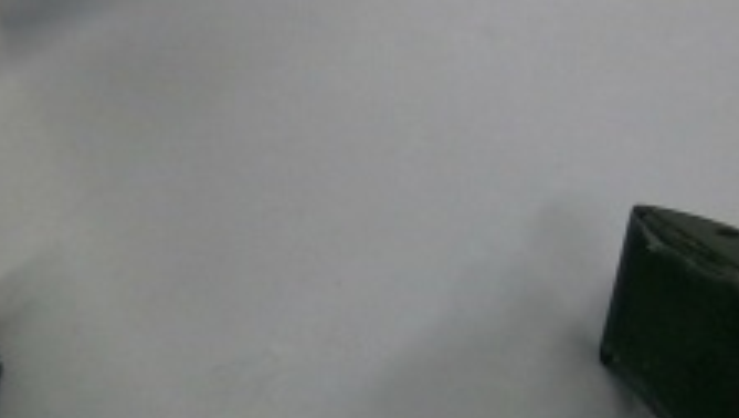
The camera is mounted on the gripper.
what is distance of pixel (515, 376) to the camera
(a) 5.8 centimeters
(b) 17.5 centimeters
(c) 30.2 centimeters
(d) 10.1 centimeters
d
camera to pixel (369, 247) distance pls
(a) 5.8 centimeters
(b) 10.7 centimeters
b
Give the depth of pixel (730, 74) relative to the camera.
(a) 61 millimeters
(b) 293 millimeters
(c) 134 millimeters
c
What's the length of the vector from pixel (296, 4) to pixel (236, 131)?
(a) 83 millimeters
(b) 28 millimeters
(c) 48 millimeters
b
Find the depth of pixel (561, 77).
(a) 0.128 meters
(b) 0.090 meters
a
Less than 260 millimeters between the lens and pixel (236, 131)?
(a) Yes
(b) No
a
